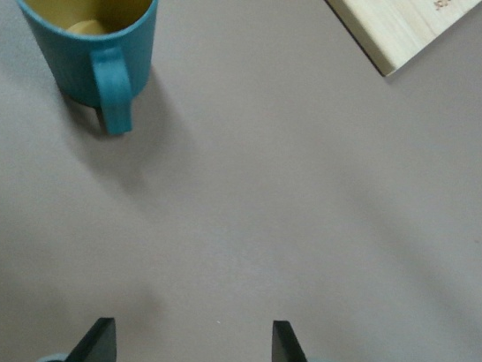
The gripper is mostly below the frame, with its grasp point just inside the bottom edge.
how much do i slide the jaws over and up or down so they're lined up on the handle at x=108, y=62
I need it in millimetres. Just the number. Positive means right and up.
(-50, +145)
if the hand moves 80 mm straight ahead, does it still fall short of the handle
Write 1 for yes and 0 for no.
0
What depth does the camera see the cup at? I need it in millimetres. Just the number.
184
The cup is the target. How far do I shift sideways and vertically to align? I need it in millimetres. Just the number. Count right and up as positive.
(-54, +153)
